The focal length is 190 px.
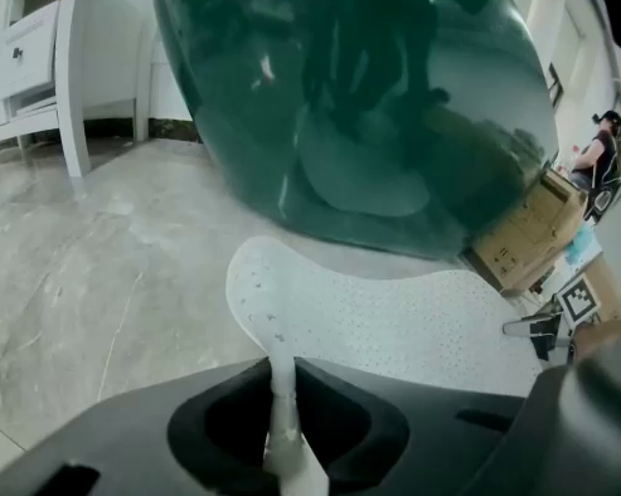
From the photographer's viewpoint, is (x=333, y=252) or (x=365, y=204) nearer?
(x=365, y=204)

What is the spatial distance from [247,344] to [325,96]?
326 millimetres

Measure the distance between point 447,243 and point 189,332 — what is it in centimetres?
65.1

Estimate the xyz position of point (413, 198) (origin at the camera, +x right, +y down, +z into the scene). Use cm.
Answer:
(20.6, -10.0, 36.2)

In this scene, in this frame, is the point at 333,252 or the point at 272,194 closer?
the point at 272,194

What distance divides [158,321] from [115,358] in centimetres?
6.8

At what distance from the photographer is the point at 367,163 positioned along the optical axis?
0.29m

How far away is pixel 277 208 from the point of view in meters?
0.37

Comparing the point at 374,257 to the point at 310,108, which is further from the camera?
the point at 374,257

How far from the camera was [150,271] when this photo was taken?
218mm

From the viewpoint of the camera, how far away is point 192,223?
1.065ft

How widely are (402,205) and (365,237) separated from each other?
10.6 centimetres

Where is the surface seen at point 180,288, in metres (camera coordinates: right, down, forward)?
(-0.178, 0.055, 0.220)

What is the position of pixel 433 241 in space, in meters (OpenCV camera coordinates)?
(0.341, -0.024, 0.492)

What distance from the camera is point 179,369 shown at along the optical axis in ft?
0.49

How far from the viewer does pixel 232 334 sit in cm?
20.3

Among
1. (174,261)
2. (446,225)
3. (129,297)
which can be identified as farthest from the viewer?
(446,225)

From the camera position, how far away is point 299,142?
10.35 inches

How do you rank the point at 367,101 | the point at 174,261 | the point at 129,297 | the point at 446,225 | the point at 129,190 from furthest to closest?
the point at 446,225
the point at 129,190
the point at 174,261
the point at 367,101
the point at 129,297

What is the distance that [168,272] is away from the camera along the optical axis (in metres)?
0.23

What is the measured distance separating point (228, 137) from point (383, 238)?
0.39 meters

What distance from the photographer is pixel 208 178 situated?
1.577ft

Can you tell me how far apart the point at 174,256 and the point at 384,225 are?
416 mm
